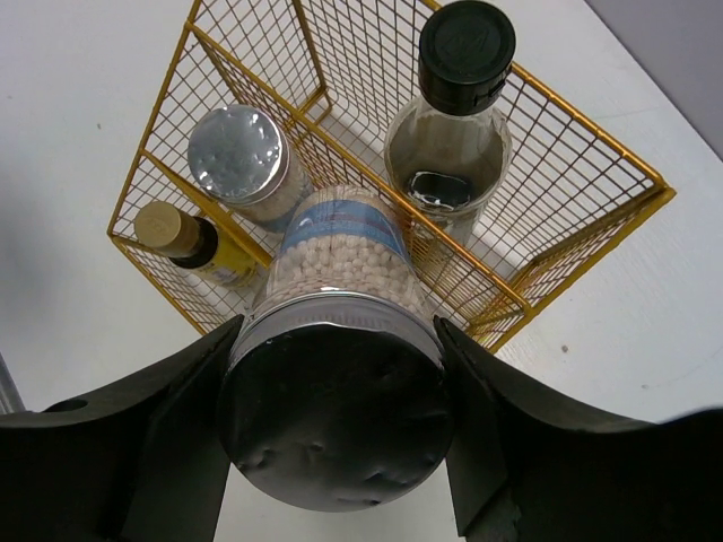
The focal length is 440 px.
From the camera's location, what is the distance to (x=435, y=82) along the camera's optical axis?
14.9 cm

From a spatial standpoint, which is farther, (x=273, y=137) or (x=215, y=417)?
(x=273, y=137)

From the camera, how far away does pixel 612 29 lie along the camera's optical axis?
1.407ft

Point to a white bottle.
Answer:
[339, 247]

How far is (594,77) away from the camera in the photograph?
1.400 feet

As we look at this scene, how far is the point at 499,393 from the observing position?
0.277 feet

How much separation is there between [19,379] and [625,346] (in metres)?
0.593

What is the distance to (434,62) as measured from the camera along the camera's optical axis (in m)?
0.144

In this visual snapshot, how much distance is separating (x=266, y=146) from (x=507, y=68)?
0.495 feet

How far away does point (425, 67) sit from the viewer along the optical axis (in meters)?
0.147

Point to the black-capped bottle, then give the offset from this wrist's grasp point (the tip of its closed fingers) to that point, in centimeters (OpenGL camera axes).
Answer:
[464, 51], offset (4.0, 9.0, 0.6)

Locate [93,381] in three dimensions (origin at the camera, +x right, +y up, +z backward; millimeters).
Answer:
(-271, -104, -442)

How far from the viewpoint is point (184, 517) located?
0.091 m

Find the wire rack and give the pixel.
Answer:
(600,131)

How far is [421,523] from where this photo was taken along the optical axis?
1.282ft

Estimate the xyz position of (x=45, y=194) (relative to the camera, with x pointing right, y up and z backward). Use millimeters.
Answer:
(-344, 90, -476)

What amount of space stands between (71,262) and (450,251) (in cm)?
41.9

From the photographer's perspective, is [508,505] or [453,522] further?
[453,522]

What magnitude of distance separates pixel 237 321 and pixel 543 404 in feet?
0.305
